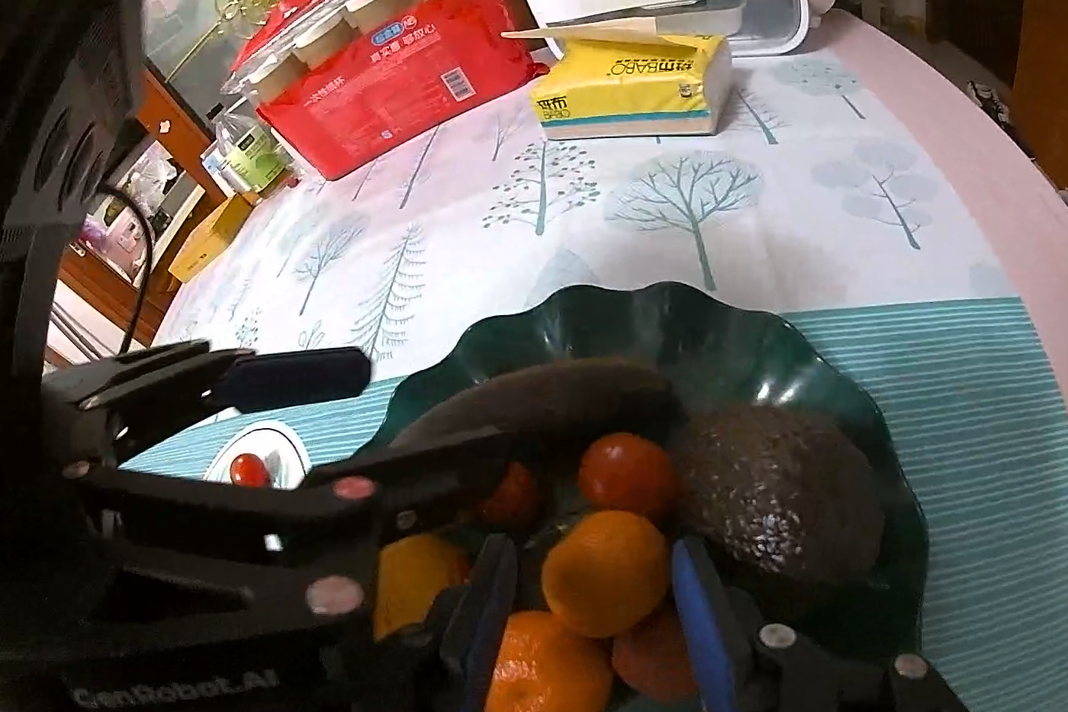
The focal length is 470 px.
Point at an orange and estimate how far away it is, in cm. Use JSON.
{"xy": [604, 571], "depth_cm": 12.2}
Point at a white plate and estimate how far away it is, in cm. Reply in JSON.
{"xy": [285, 442], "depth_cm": 26.6}
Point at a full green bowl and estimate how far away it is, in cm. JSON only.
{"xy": [874, 421], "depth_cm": 13.6}
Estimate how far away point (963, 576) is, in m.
0.13
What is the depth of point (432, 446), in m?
0.10
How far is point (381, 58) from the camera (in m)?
0.32
